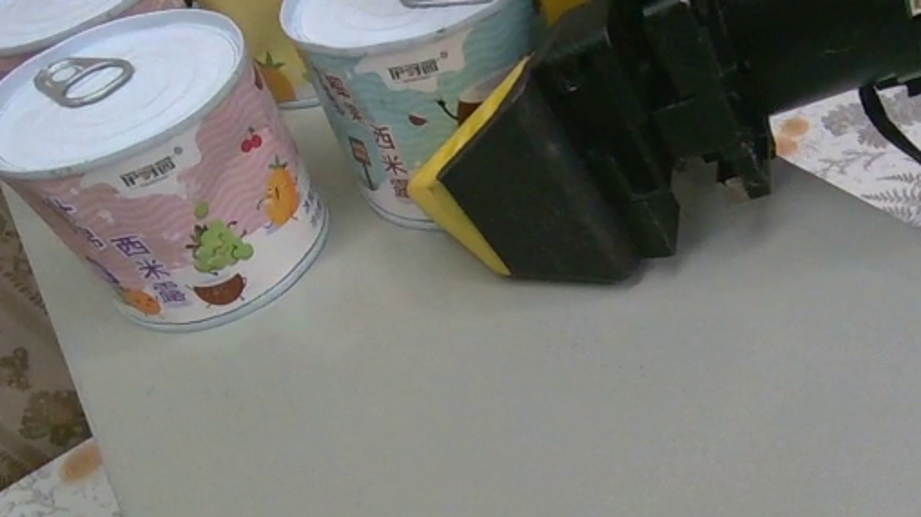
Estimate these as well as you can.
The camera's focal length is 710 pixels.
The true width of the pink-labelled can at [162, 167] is 7 cm.
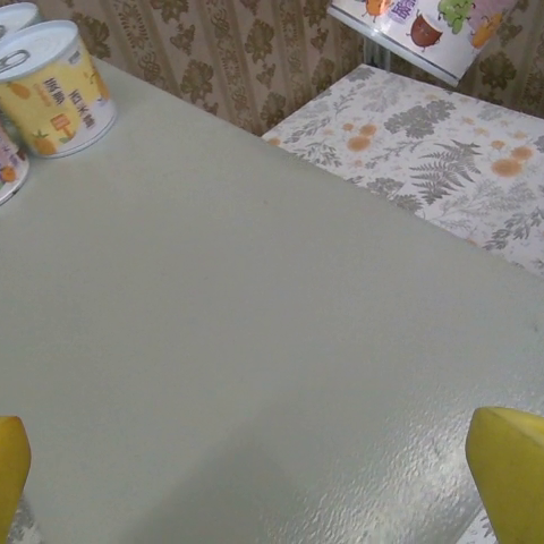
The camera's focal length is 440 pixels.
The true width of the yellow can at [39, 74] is 7 cm.
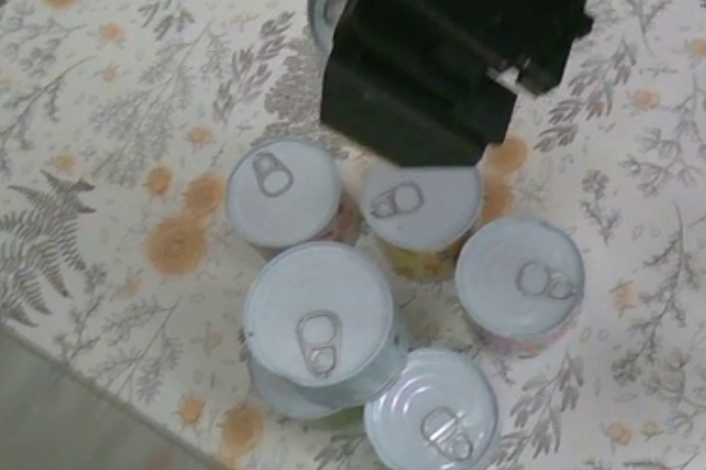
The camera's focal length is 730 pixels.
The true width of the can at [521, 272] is 7 cm.
